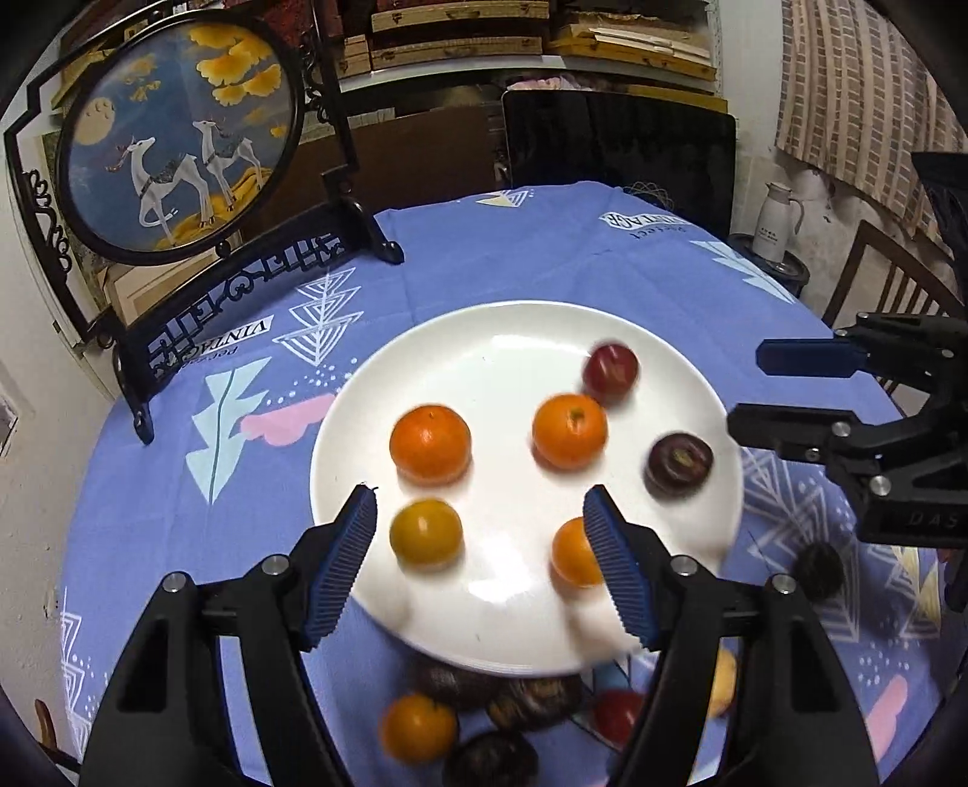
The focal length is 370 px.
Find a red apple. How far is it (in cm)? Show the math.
Pixel: (611, 371)
Edges: (587, 361), (634, 385)
Size in pixels = sqrt((634 - 587)^2 + (385 - 361)^2) = 53 px
True size: about 3.4 cm
Distance = focal length * true size / size in pixels = 370 * 3.4 / 53 = 23.7 cm
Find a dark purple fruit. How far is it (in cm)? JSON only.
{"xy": [679, 464], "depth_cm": 18.6}
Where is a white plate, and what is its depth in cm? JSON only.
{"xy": [484, 339], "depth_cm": 28.9}
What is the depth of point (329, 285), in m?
0.426
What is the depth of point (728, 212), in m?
1.164
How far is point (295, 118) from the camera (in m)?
0.300
